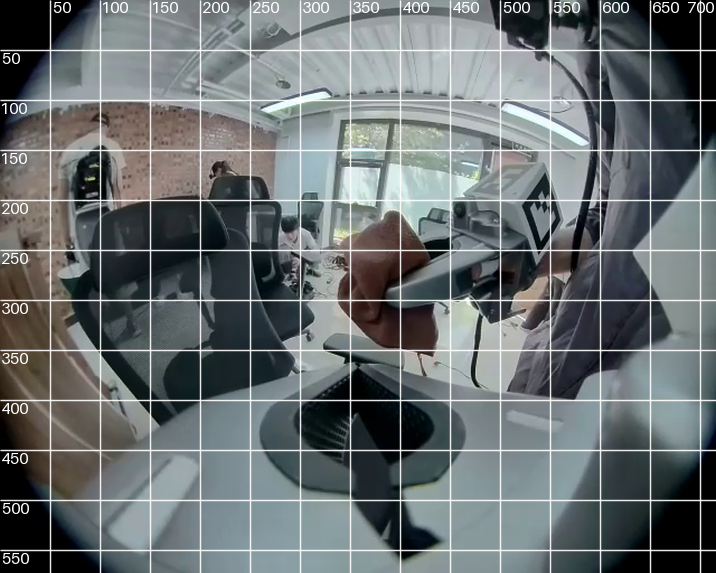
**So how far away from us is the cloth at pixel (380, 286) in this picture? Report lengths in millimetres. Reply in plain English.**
Maybe 138 millimetres.

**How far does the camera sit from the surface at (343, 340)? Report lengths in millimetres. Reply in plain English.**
I'd say 505 millimetres.

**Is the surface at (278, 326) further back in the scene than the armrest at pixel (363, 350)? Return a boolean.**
True

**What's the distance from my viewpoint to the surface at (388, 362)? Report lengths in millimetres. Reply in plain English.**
423 millimetres.

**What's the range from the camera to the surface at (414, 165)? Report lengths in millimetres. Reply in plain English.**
Roughly 2515 millimetres from the viewpoint.

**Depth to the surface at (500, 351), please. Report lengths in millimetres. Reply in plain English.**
About 1389 millimetres.

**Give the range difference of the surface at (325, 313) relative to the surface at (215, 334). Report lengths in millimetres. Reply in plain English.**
Around 1319 millimetres, I think.

